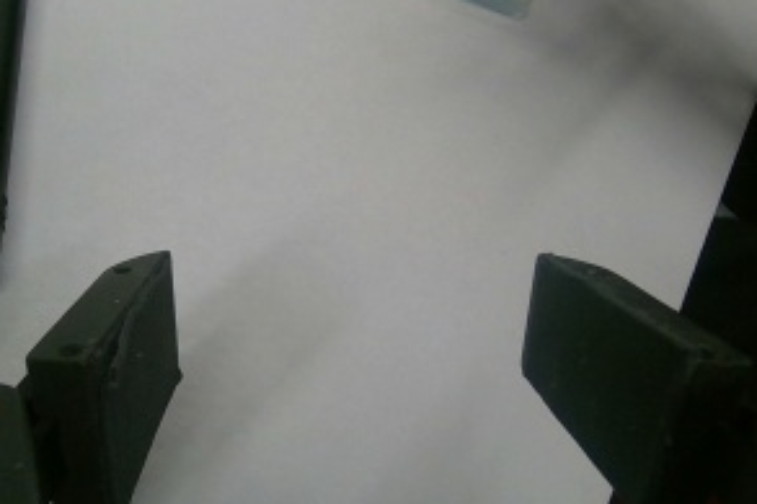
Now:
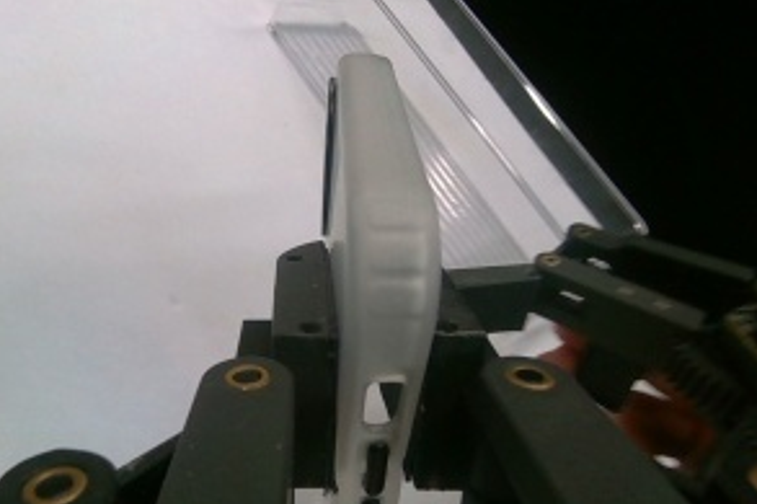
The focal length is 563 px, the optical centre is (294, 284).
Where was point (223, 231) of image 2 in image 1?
out of view
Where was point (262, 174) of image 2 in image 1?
out of view
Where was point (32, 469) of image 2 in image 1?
on the gripper
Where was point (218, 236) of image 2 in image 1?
out of view
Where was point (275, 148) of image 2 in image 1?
out of view
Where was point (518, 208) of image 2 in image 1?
out of view
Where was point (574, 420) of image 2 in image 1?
on the gripper
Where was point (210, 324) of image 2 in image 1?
out of view
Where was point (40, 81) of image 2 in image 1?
out of view
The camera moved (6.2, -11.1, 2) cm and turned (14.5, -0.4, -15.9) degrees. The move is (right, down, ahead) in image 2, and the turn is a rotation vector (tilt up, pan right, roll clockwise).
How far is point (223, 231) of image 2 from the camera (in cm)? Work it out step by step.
Same point in image 1: out of view, so can't triangulate
Depth by eye ≈ 27.1 cm
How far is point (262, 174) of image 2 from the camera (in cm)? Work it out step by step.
Same point in image 1: out of view, so can't triangulate
Depth by eye ≈ 30.5 cm
